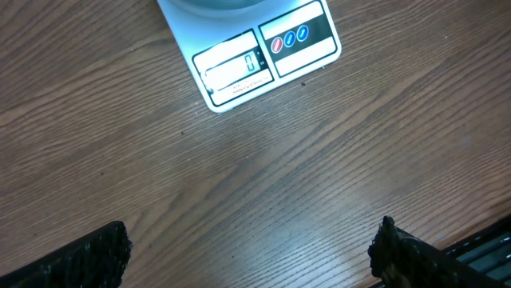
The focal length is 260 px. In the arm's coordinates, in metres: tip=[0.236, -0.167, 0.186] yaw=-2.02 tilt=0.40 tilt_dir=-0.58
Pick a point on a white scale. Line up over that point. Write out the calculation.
White scale: pixel (249, 50)
Where the gripper would land: (245, 164)
Gap right in the image ≈ 0.003 m
Gap up in the image ≈ 0.117 m
Image right, in the arm's axes = (cos(yaw), sin(yaw)) = (cos(-2.02), sin(-2.02)) = (-0.434, -0.901)
Image up, in the arm's axes = (-sin(yaw), cos(yaw)) = (0.901, -0.434)
Move = gap right × image right + gap up × image up = 0.003 × (-0.434, -0.901) + 0.117 × (0.901, -0.434) = (0.104, -0.053) m
New position = tip + move = (0.236, -0.167) + (0.104, -0.053) = (0.340, -0.220) m
Distance to move = √(0.104² + (-0.053)²) = 0.117 m
Lined up before moving (within 0.02 m)? 0.117 ≥ 0.02, so no
